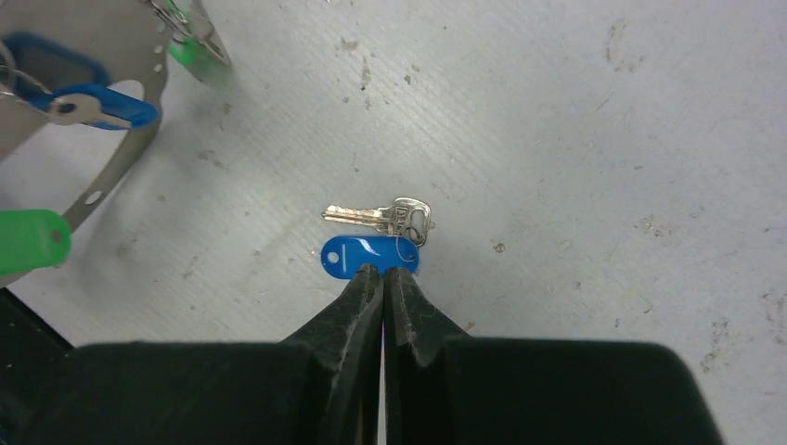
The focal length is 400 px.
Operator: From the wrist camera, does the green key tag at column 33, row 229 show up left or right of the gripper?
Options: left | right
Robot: left
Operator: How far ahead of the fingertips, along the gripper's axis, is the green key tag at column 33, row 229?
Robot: 0.7 centimetres
